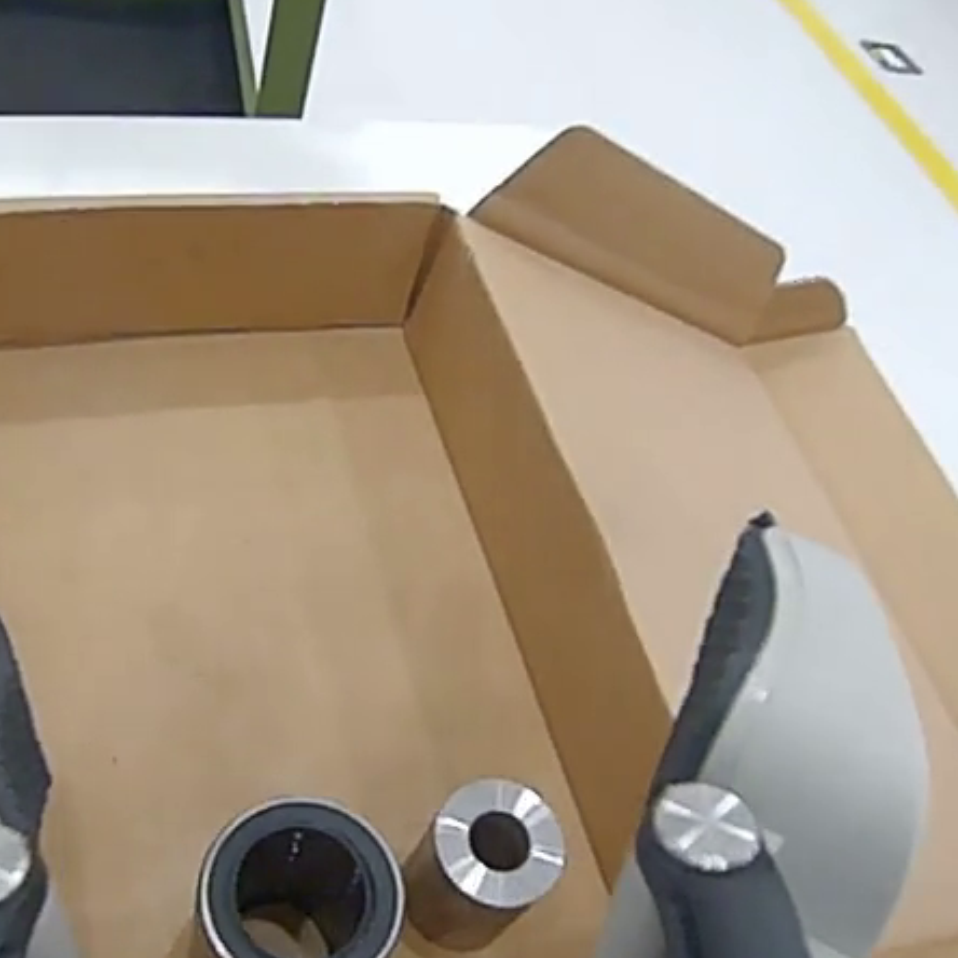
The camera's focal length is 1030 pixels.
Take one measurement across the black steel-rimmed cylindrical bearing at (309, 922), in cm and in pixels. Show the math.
Real size ≈ 5.1 cm
Endpoints: (195, 922), (402, 922)
Size in pixels = 402 − 195 = 207 px
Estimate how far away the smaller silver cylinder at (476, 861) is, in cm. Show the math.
Real size ≈ 3.6 cm
Endpoints: (432, 818), (524, 909)
Size in pixels = √((524 − 432)² + (909 − 818)²) = 129 px
Distance from the camera = focal length × real size ÷ size in pixels = 1030 × 3.6 ÷ 129 = 28.7 cm
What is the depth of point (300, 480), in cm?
40.9
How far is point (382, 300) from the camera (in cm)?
44.7
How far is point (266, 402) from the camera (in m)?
0.425
